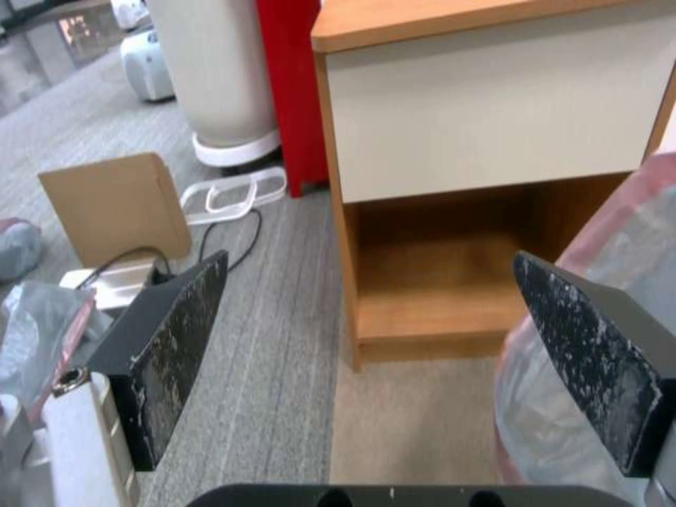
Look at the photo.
In this image, which is closer: the surface at 637,154 or the surface at 128,105? Answer: The surface at 637,154.
Do you think the surface at 310,313 or the surface at 50,114 is closer to the camera? Answer: The surface at 310,313.
Which one is closer to the lens, the surface at 459,98 or the surface at 88,291, in this image? Answer: The surface at 459,98.
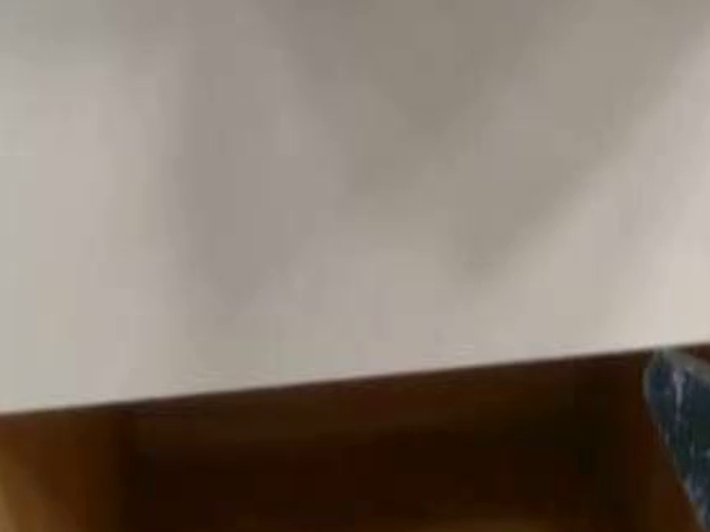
In this image, which is closer: the surface at 75,486 or the surface at 646,216? Answer: The surface at 646,216.
Do you think the surface at 208,448 or the surface at 476,201 is closer to the camera? Answer: The surface at 476,201.
Which one is closer to the lens, the surface at 425,410 or the surface at 272,206, in this image? Answer: The surface at 272,206.
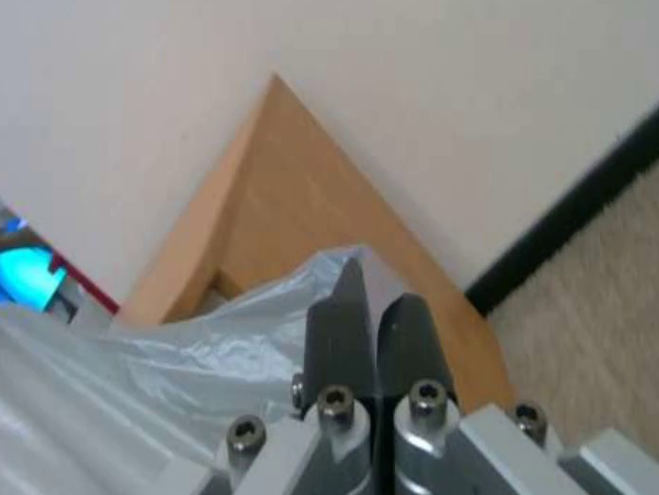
In this image, which is closer: the surface at 527,371 or the surface at 433,374? Answer: The surface at 433,374.
